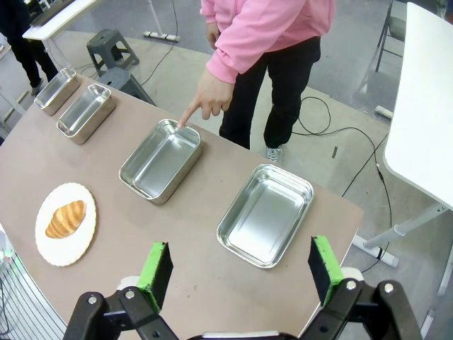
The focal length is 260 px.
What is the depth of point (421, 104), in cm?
58.1
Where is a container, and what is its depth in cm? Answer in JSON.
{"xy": [163, 159], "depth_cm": 59.9}
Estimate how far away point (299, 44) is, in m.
0.77
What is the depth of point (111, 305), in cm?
9.7
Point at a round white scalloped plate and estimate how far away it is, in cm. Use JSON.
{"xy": [60, 251], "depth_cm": 51.8}
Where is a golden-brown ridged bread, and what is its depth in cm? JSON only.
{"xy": [68, 216], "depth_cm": 52.5}
